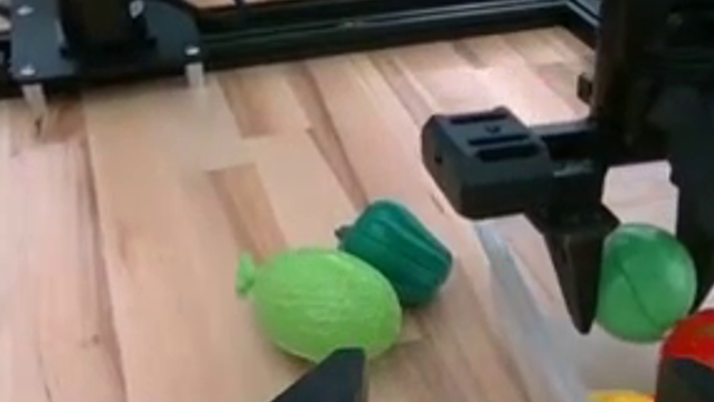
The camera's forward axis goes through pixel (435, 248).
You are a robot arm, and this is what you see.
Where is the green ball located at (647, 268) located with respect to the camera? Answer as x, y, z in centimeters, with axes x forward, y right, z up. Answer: (33.5, 9.0, -0.7)
